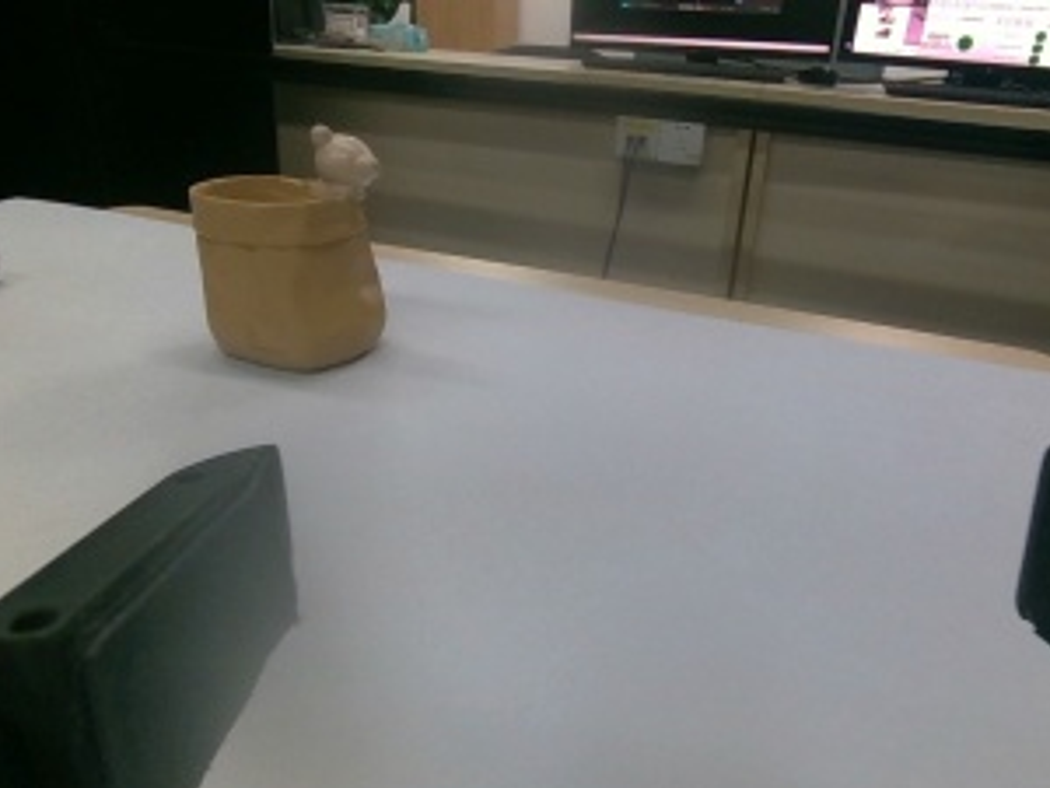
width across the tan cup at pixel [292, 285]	76mm
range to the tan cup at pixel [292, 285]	339mm
